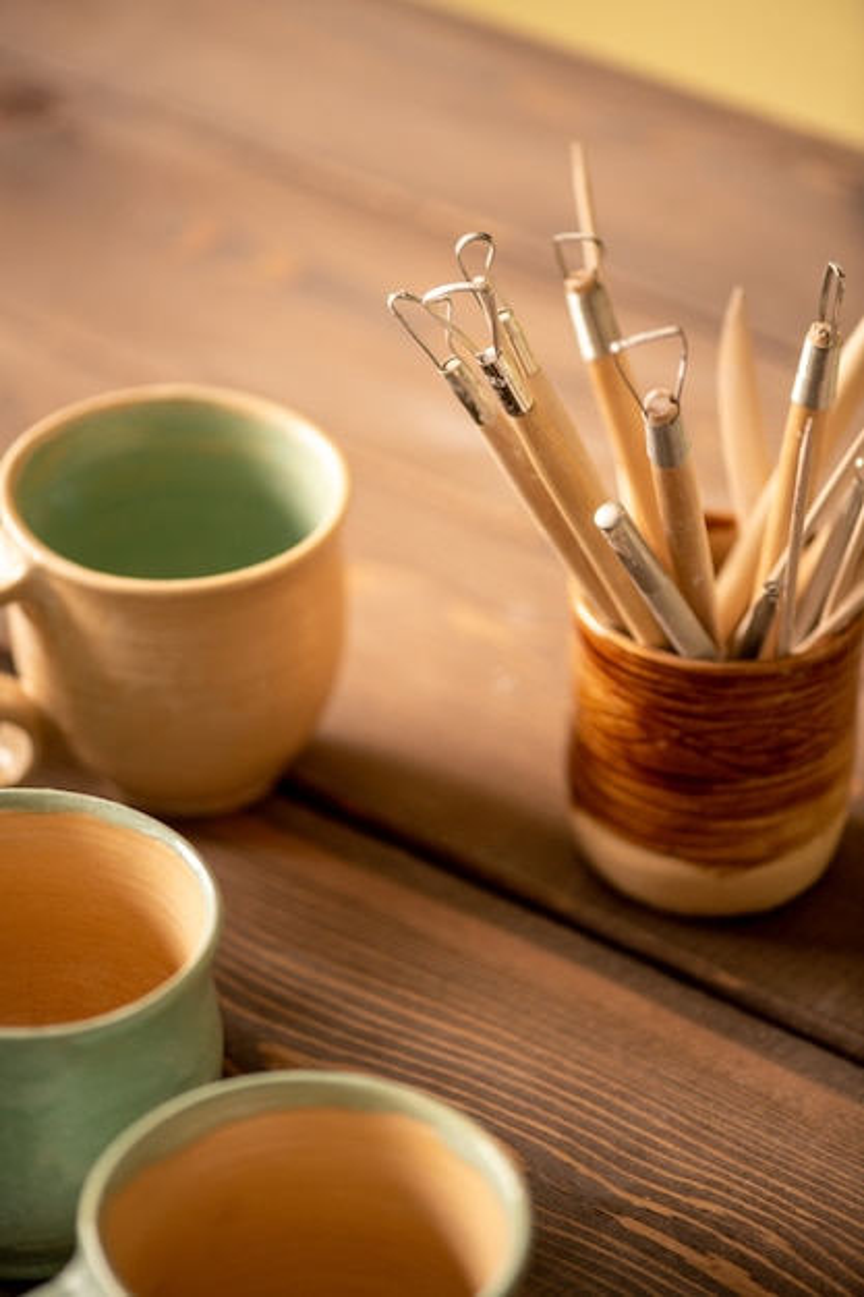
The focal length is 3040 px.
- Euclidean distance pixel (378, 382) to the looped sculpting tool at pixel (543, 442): 31 cm
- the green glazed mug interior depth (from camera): 91 cm
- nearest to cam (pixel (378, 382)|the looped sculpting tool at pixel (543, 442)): the looped sculpting tool at pixel (543, 442)
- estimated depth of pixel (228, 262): 116 cm
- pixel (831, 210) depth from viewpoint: 118 cm
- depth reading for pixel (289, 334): 111 cm
